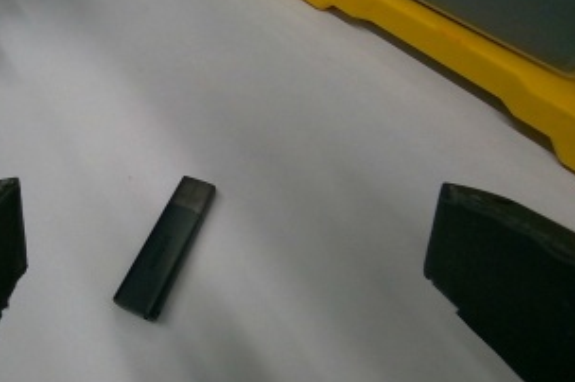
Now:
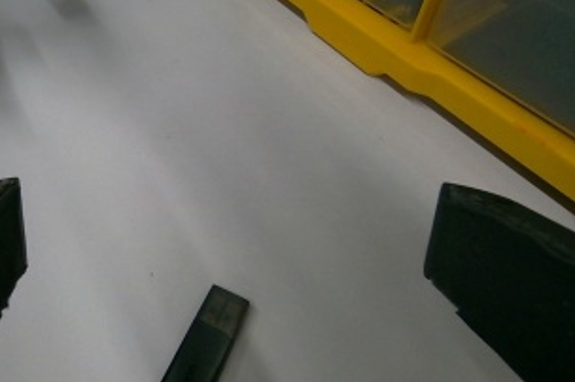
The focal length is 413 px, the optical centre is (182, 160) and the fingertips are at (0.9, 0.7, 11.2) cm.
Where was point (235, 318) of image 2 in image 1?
[203, 199]
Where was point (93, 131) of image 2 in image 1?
[73, 73]
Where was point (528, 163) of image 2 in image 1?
[452, 65]
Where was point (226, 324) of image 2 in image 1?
[194, 204]
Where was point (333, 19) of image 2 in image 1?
out of view
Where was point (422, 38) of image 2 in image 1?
out of view
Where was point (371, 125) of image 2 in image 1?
[321, 49]
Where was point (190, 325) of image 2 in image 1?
[163, 211]
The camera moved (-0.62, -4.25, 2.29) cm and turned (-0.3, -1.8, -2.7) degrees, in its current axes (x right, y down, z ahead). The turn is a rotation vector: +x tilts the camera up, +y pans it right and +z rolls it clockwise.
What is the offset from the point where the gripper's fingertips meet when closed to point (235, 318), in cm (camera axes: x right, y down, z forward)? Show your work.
In image 1: (203, 199)
Lens distortion: small
Without the rotation = (203, 199) rotated by (0.3, 1.8, 2.7) degrees = (214, 198)
Disparity in y = 198 - 318 = -120 px
Pixels from centre = 198 - 160 = 38 px
Depth = (focal length · move down - pixels from centre · move ahead) / disparity = (413 · (-4.25) - 38 · 2.29) / (-120) = (-1755.25 - 87.02) / (-120) = -1842.27 / (-120) = 15.4 cm
Right of the camera = (x - centre x) · depth / focal length = (235 - 182) · 15.4 / 413 = 2.0 cm
Down from the camera = (y - centre y) · depth / focal length = (318 - 160) · 15.4 / 413 = 5.9 cm
From the fingertips = (right, down, depth) - fingertips = (2.0, 5.9, 15.4) - (0.9, 0.7, 11.2) = (1.1, 5.2, 4.2) cm
Between the fingers? no
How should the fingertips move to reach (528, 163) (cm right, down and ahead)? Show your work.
In image 1: (452, 65)
Lens distortion: small
Without the rotation = (452, 65) rotated by (0.3, 1.8, 2.7) degrees = (476, 74)
Disparity in y = 74 - 163 = -89 px
Pixels from centre = 74 - 160 = -86 px
Depth = (focal length · move down - pixels from centre · move ahead) / disparity = (413 · (-4.25) - (-86) · 2.29) / (-89) = (-1755.25 - (-196.94)) / (-89) = -1558.31 / (-89) = 17.5 cm
Right of the camera = (x - centre x) · depth / focal length = (528 - 182) · 17.5 / 413 = 14.7 cm
Down from the camera = (y - centre y) · depth / focal length = (163 - 160) · 17.5 / 413 = 0.1 cm
From the fingertips = (right, down, depth) - fingertips = (14.7, 0.1, 17.5) - (0.9, 0.7, 11.2) = (13.8, -0.6, 6.3) cm
Between the fingers? no
